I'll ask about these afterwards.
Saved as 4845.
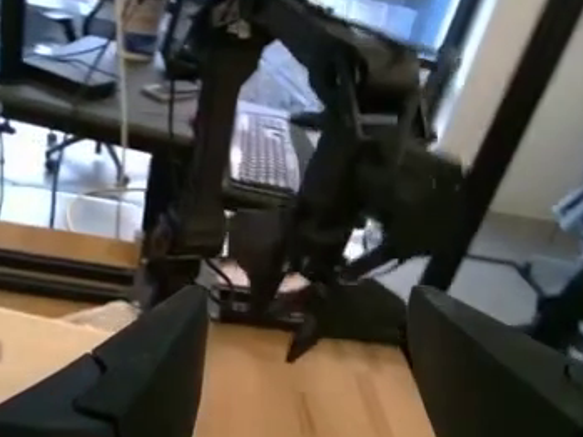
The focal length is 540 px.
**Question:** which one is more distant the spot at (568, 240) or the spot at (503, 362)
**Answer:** The spot at (568, 240).

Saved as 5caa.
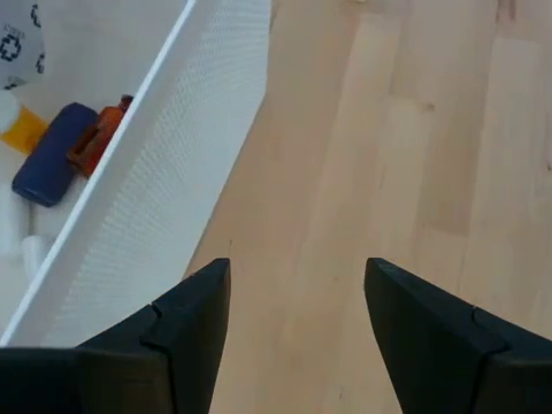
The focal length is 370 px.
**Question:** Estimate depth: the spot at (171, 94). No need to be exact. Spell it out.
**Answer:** One hundred seventy-five millimetres.

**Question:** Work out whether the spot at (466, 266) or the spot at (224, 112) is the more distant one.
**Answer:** The spot at (466, 266).

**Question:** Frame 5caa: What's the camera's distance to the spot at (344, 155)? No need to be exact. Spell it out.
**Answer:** Three hundred eighty millimetres.

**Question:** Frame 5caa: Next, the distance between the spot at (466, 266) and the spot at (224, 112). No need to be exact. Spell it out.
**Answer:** Two hundred fifty-four millimetres.

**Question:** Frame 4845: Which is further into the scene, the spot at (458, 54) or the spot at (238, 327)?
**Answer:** The spot at (458, 54).

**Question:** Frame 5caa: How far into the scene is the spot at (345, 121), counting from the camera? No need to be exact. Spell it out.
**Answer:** Three hundred ninety-two millimetres.

